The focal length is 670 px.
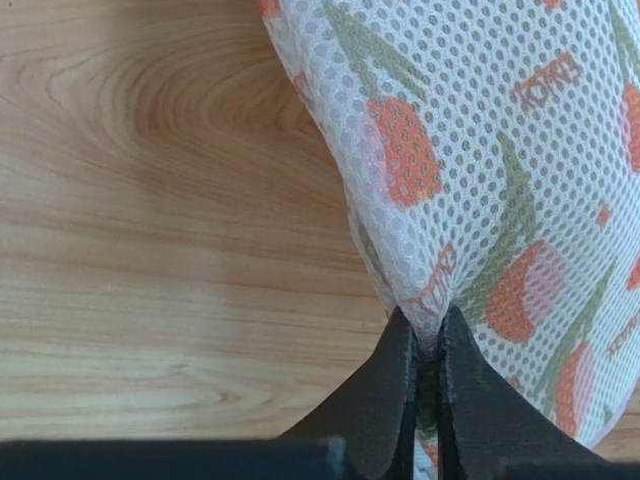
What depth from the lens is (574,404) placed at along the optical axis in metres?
0.18

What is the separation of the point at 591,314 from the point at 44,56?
16.0 centimetres

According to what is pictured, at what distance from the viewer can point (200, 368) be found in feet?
0.71

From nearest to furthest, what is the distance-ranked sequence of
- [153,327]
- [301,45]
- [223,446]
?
[223,446] < [301,45] < [153,327]

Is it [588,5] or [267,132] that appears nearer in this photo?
[588,5]

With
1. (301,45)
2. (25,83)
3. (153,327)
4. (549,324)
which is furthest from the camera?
(153,327)

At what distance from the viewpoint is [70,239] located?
7.71 inches

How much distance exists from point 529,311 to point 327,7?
8.5 cm

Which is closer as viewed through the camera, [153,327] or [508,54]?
[508,54]

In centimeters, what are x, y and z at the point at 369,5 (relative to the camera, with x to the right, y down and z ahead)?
(1.0, -4.5, 12.8)

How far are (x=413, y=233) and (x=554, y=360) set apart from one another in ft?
0.22

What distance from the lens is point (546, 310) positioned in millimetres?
161

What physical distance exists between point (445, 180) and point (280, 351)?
110mm

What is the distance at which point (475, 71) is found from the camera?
13.7cm

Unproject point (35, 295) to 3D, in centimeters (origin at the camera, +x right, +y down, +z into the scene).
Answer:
(-7.6, 1.5, 19.6)

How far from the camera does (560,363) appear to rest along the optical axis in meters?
0.17

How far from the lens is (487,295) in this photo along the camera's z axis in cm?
14.7

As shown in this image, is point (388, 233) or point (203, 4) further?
point (203, 4)

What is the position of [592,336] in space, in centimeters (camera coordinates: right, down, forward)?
(7.6, 2.7, 17.7)

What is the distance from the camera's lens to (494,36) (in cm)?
13.8

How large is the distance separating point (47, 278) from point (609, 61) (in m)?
0.16

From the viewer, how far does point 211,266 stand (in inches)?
8.34

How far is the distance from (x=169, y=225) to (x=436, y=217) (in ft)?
0.32
